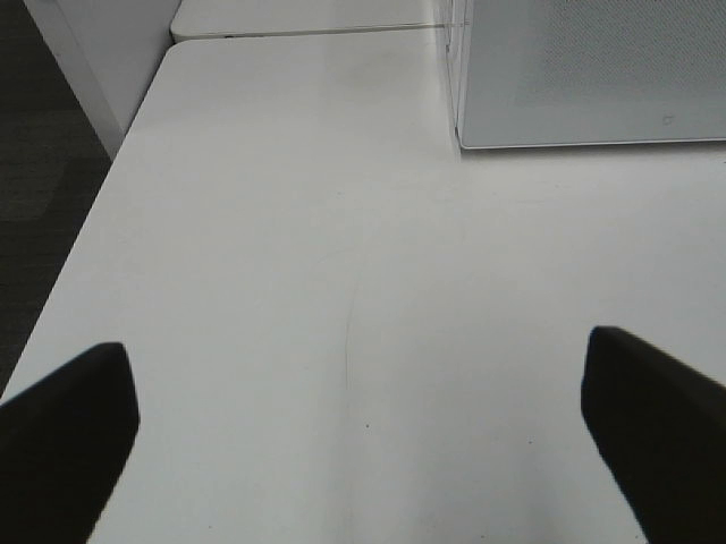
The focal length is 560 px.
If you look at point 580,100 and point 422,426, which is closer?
point 422,426

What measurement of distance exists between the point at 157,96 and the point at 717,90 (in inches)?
22.28

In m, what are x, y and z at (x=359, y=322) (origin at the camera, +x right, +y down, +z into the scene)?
(-0.002, 0.058, 0.430)

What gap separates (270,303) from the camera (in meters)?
0.45

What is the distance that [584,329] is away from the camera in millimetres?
412

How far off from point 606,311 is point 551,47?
0.691ft

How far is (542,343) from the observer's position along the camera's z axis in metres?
0.41

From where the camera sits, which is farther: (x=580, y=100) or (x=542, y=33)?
(x=580, y=100)

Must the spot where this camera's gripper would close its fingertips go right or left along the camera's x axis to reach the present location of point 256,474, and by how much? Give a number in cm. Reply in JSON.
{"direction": "left", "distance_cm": 6.7}

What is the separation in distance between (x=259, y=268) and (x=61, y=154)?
148.5 cm

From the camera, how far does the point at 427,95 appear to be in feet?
2.02

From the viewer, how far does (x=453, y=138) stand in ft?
1.86

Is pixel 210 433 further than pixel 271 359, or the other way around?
pixel 271 359

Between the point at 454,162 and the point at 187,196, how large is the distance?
25.9 centimetres

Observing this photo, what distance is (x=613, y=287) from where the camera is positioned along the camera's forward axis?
433 millimetres

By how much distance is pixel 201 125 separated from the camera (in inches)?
24.10

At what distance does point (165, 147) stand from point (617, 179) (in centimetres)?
44.7

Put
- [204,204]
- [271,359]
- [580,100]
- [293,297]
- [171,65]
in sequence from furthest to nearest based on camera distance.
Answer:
1. [171,65]
2. [204,204]
3. [580,100]
4. [293,297]
5. [271,359]

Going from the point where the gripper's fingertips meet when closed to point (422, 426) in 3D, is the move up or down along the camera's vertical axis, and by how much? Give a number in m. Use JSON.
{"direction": "down", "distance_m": 0.088}

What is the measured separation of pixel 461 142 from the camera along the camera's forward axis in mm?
526

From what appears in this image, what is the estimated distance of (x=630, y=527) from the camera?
0.33 metres

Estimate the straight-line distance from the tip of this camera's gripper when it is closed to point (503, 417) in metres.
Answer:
0.28

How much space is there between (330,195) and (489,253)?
0.516 feet

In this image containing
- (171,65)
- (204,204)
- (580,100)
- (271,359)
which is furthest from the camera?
(171,65)

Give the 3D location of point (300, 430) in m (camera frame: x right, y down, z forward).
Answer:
(-0.041, 0.123, 0.378)

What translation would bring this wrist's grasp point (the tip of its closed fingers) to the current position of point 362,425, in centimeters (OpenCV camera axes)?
(0.1, 8.8, 25.6)

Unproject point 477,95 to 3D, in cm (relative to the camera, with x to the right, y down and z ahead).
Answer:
(10.0, -13.0, 48.2)
